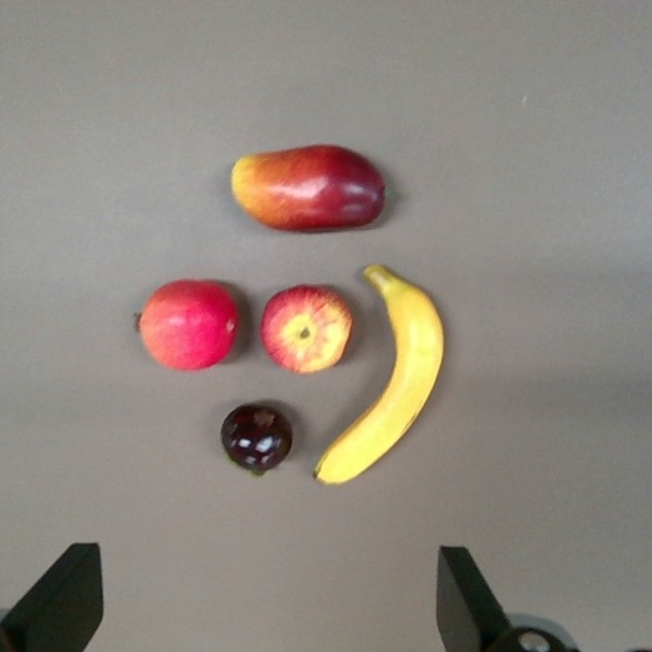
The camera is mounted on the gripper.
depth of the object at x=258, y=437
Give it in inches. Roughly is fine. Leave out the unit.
19
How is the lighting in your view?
The lighting is fairly even, with soft shadows and a few shiny highlights.
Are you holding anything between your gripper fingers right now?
No, there is nothing held between my gripper fingers.
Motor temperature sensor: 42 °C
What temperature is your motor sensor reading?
My motor temperature sensor reads 42 °C.
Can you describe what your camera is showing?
Several fruits or fruit-like objects, including a yellow banana, red and yellow ones and a small dark purple one, lie on a plain grey-brown surface, with two dark gripper fingers at the bottom edge.
